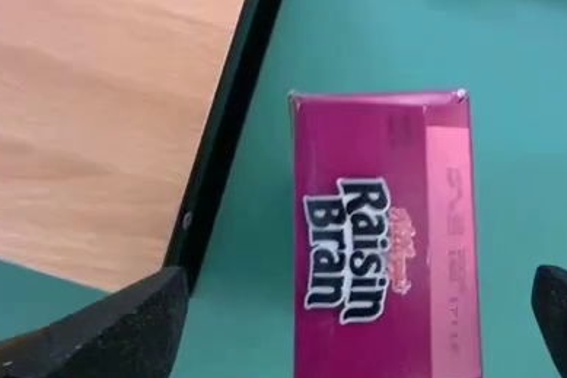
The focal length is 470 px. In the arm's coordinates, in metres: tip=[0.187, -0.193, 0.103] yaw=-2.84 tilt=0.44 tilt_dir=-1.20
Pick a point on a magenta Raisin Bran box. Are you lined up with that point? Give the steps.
Magenta Raisin Bran box: pixel (386, 248)
Spot straight below the gripper: (371, 296)
Offset right in the image ≈ 0.003 m
Offset up in the image ≈ 0.011 m
Image right, in the arm's axes = (cos(yaw), sin(yaw)) = (cos(-2.84), sin(-2.84)) = (-0.955, -0.297)
Image up, in the arm's axes = (-sin(yaw), cos(yaw)) = (0.297, -0.955)
Move = offset right · image right + offset up · image up = 0.003 · (-0.955, -0.297) + 0.011 · (0.297, -0.955) = (0.000, -0.011) m
Target = tip + move = (0.187, -0.193) + (0.000, -0.011) = (0.187, -0.204) m
Length of the move = √(0.000² + (-0.011)²) = 0.011 m
Lined up (within 0.02 m)? 0.011 < 0.02, so yes
